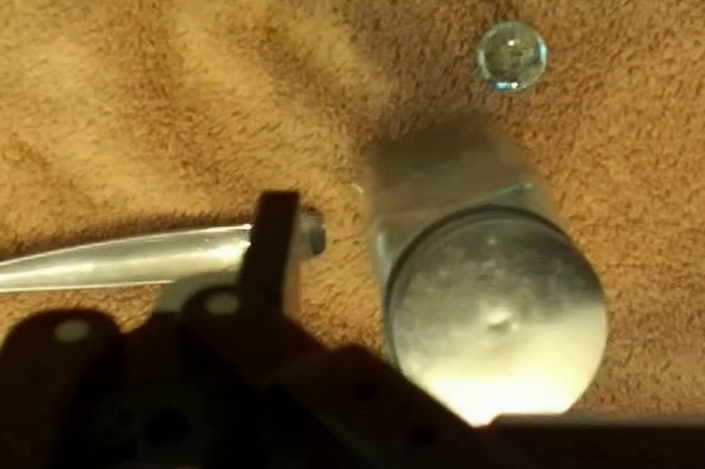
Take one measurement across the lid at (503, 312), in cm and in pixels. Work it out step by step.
True span ≈ 4.2 cm
Endpoints: (386, 329), (603, 298)
Apparent span = √((603 - 386)² + (329 - 298)²) = 219 px
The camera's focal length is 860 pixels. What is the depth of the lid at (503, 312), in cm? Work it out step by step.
Distance from the camera = focal length · true span / apparent span = 860 · 4.2 / 219 = 16.5 cm
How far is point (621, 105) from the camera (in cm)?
26.1
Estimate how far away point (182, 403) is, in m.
0.11
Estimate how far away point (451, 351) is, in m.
0.16
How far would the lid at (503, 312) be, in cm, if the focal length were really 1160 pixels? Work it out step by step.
Distance from the camera = focal length · true span / apparent span = 1160 · 4.2 / 219 = 22.2 cm
